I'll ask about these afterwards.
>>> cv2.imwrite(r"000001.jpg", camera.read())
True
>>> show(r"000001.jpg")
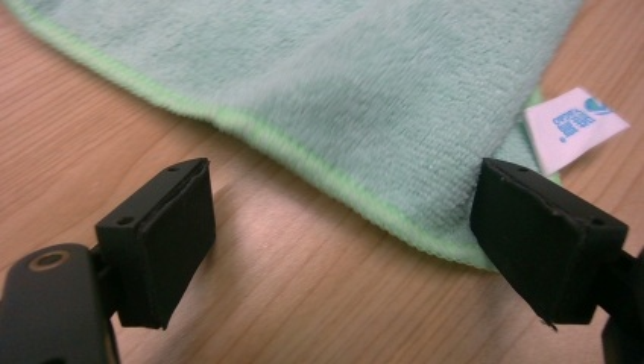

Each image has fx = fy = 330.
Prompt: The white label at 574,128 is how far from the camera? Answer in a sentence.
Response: Measured from the camera, the white label at 574,128 is 0.105 metres away.

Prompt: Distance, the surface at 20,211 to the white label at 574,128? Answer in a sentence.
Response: From the surface at 20,211 to the white label at 574,128 it is 0.178 metres.

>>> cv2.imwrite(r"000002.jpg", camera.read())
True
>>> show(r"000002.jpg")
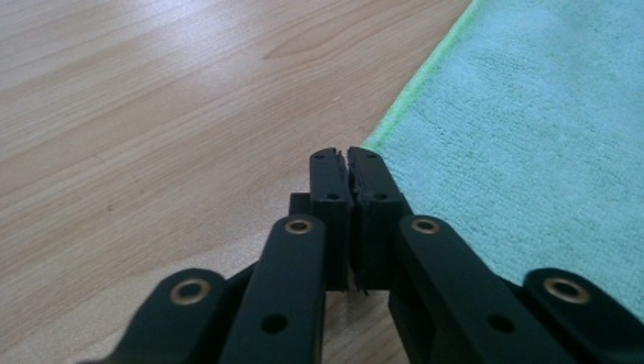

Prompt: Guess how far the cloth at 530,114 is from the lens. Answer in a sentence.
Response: Measured from the camera, the cloth at 530,114 is 0.133 metres away.

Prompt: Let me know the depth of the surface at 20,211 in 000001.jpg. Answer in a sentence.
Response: Relative to the camera, the surface at 20,211 in 000001.jpg sits at a depth of 0.103 metres.

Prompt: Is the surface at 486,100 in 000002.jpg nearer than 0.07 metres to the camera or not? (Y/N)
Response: N.

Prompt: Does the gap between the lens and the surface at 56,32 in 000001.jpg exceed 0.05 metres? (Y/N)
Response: Y.

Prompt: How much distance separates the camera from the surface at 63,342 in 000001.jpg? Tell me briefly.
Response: The depth of the surface at 63,342 in 000001.jpg is 0.046 metres.

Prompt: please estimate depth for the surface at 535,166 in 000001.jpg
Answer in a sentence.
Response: From the lens, the surface at 535,166 in 000001.jpg is about 0.102 metres away.

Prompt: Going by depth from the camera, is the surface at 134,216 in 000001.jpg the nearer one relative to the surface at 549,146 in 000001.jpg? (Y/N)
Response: Y.

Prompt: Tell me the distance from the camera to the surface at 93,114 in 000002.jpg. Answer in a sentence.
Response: Measured from the camera, the surface at 93,114 in 000002.jpg is 0.129 metres away.

